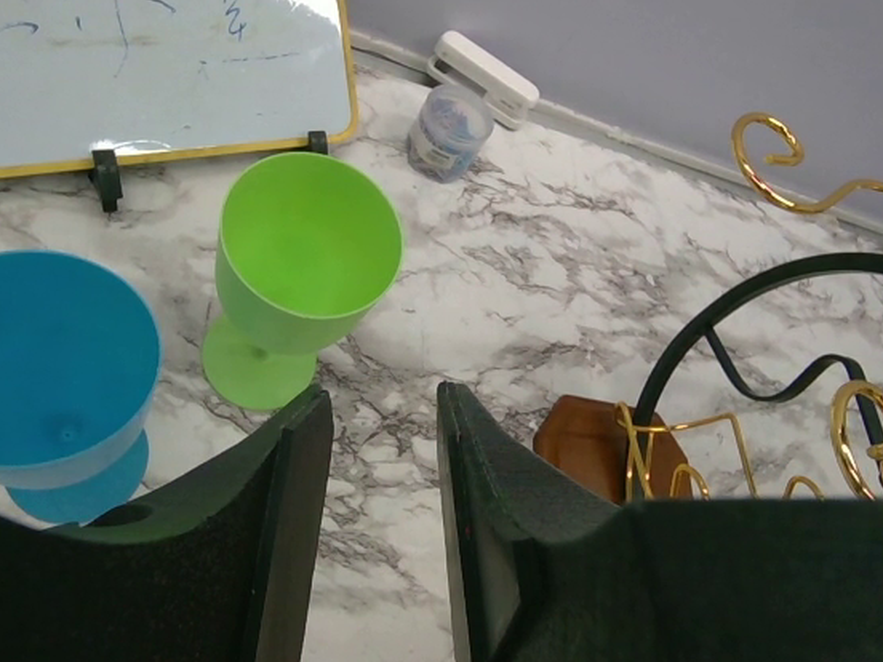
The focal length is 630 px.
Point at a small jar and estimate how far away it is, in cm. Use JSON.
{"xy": [451, 127], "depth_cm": 49.1}
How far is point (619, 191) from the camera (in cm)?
61.4
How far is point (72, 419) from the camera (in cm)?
30.8
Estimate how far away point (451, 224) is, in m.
0.520
